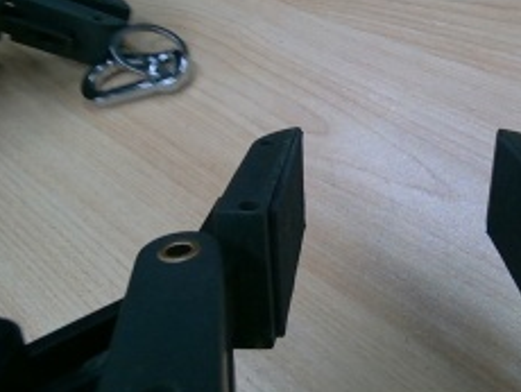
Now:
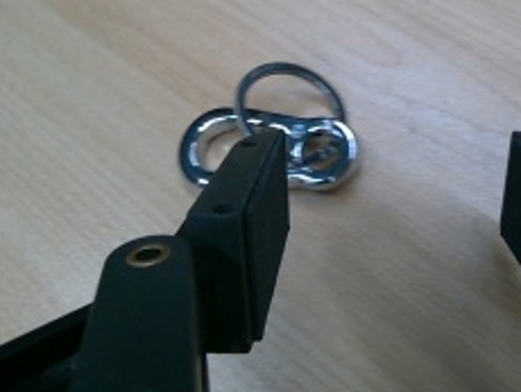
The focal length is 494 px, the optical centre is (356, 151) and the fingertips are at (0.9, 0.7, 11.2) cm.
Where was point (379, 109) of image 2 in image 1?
[309, 169]
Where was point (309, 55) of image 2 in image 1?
[256, 128]
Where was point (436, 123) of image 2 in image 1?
[353, 178]
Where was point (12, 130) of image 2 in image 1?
[15, 198]
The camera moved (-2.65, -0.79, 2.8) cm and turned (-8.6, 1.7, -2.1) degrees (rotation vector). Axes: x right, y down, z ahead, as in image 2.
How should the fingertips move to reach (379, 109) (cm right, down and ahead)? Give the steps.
Same point in image 1: (309, 169)
Lens distortion: small
With the camera's turn undone = (309, 169) rotated by (8.6, -1.7, 2.1) degrees = (295, 93)
Disparity in x = 295 - 379 = -84 px
Pixels from centre = 295 - 356 = -61 px
Depth = (focal length * move right - pixels from centre * move ahead) / disparity = (494 * (-2.65) - (-61) * 2.8) / (-84) = (-1309.1 - (-170.8)) / (-84) = -1138.3 / (-84) = 13.6 cm
Right of the camera = (x - centre x) * depth / focal length = (379 - 356) * 13.6 / 494 = 0.6 cm
Down from the camera = (y - centre y) * depth / focal length = (109 - 151) * 13.6 / 494 = -1.2 cm
From the fingertips = (right, down, depth) - fingertips = (0.6, -1.2, 13.6) - (0.9, 0.7, 11.2) = (-0.3, -1.9, 2.4) cm
Would closing now pinch that exact spot? no
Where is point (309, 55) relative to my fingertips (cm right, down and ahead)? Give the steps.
Same point in image 1: (256, 128)
Lens distortion: small
With the camera's turn undone = (256, 128) rotated by (8.6, -1.7, 2.1) degrees = (241, 48)
Disparity in x = 241 - 309 = -68 px
Pixels from centre = 241 - 356 = -115 px
Depth = (focal length * move right - pixels from centre * move ahead) / disparity = (494 * (-2.65) - (-115) * 2.8) / (-68) = (-1309.1 - (-322)) / (-68) = -987.1 / (-68) = 14.5 cm
Right of the camera = (x - centre x) * depth / focal length = (309 - 356) * 14.5 / 494 = -1.4 cm
Down from the camera = (y - centre y) * depth / focal length = (55 - 151) * 14.5 / 494 = -2.8 cm
From the fingertips = (right, down, depth) - fingertips = (-1.4, -2.8, 14.5) - (0.9, 0.7, 11.2) = (-2.3, -3.5, 3.3) cm
Would closing now pinch that exact spot? no
